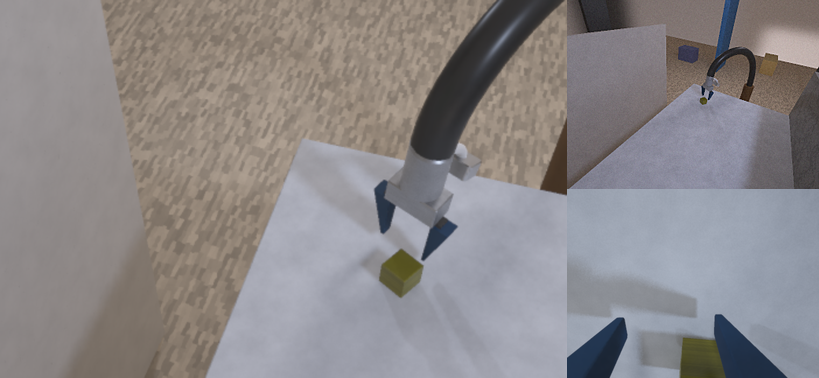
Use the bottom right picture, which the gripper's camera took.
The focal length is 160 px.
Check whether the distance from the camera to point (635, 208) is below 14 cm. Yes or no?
Yes

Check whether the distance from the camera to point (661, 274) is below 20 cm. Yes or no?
Yes

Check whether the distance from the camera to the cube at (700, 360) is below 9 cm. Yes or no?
No

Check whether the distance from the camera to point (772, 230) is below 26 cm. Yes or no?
Yes

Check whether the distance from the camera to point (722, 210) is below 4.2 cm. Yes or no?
No

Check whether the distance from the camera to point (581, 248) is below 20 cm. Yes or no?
Yes

